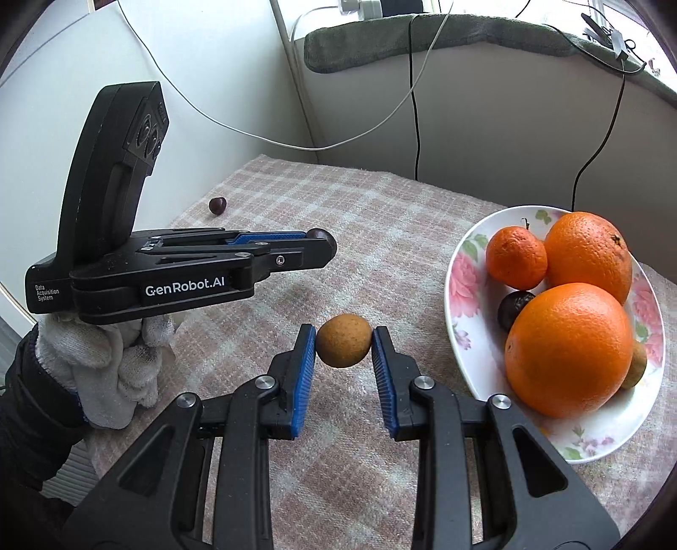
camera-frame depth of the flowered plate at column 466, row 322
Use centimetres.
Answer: 12 centimetres
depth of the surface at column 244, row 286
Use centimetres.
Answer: 10 centimetres
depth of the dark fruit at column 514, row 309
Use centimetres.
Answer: 12 centimetres
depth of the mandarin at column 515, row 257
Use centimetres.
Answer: 12 centimetres
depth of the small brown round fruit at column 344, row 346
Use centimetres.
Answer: 11 centimetres
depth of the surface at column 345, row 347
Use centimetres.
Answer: 11 centimetres
